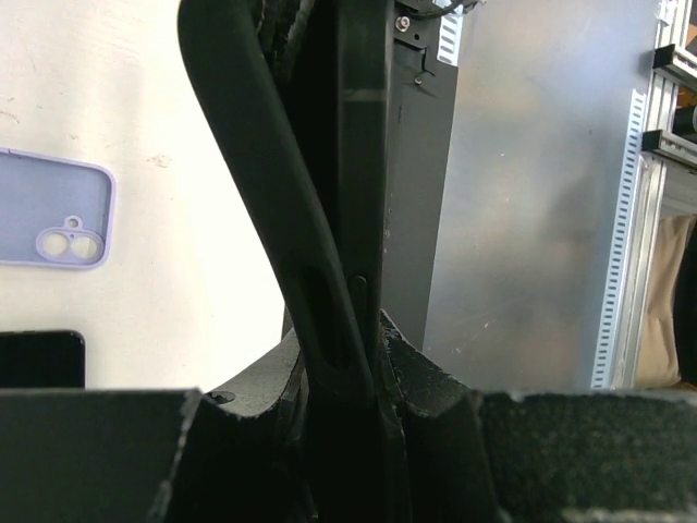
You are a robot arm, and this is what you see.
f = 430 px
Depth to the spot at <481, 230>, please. 19.8 inches
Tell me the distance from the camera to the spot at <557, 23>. 21.2 inches
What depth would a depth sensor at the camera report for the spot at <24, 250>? 11.4 inches
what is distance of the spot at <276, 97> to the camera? 2.4 inches
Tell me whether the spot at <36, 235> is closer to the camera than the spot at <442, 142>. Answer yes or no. Yes
